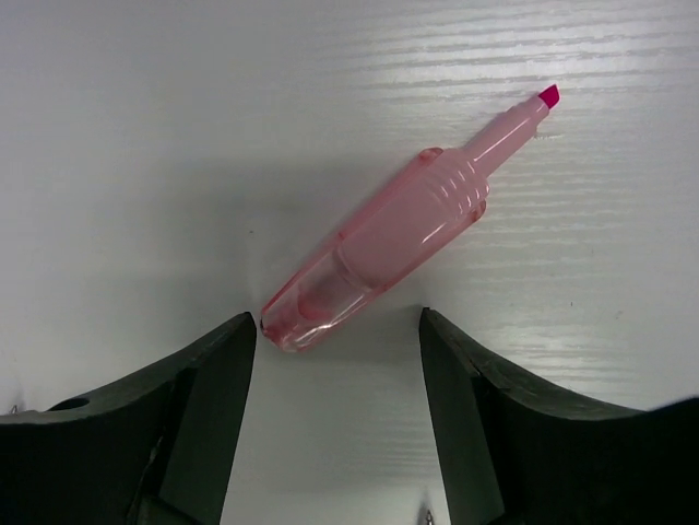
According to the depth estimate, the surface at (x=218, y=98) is 13.9 cm from the camera.
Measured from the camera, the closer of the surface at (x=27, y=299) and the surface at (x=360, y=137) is the surface at (x=360, y=137).
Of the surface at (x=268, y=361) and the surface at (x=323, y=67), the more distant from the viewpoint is the surface at (x=268, y=361).
